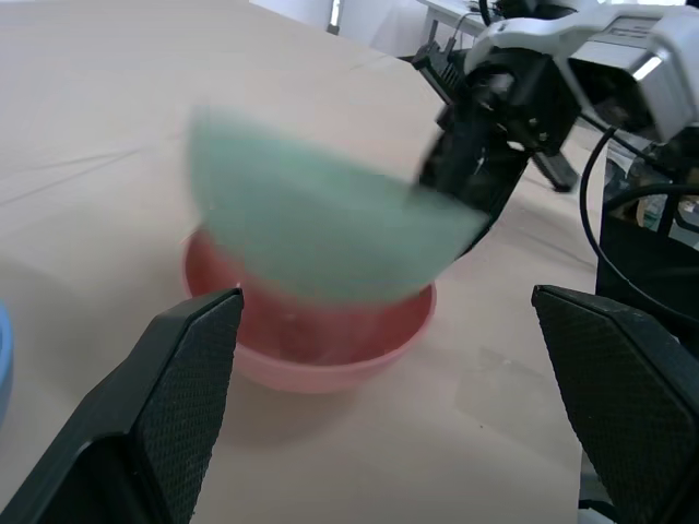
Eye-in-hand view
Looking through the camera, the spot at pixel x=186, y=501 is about 2.7 inches away.
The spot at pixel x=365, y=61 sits 28.5 inches from the camera.
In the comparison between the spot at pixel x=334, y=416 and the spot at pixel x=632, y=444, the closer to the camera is the spot at pixel x=632, y=444.
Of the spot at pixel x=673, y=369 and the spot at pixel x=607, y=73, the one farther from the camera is the spot at pixel x=607, y=73.
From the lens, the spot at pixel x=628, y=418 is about 2.7 inches away.
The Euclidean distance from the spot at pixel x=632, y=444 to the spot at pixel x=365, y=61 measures 29.6 inches.
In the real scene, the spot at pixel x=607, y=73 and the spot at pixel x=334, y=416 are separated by 7.7 inches, point to point.
